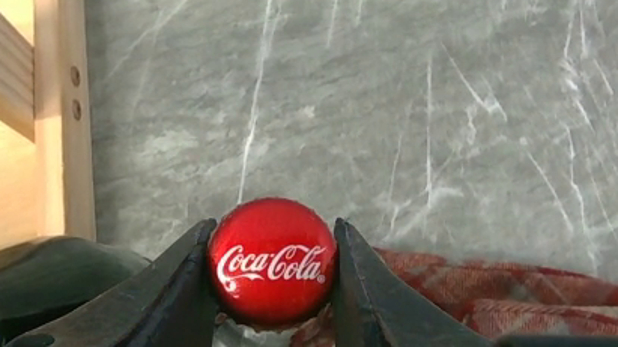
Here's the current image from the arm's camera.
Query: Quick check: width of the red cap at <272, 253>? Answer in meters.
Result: 0.026
